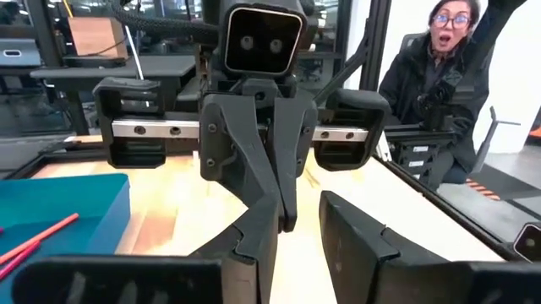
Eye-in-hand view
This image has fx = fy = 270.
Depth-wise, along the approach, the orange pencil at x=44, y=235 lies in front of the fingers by 20 cm.
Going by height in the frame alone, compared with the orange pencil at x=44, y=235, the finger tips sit higher.
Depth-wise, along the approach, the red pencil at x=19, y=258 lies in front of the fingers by 16 cm.
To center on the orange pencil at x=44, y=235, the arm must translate left.
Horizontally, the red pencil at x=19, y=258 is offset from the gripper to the left.
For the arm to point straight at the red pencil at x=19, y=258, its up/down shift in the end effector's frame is 17 cm down.
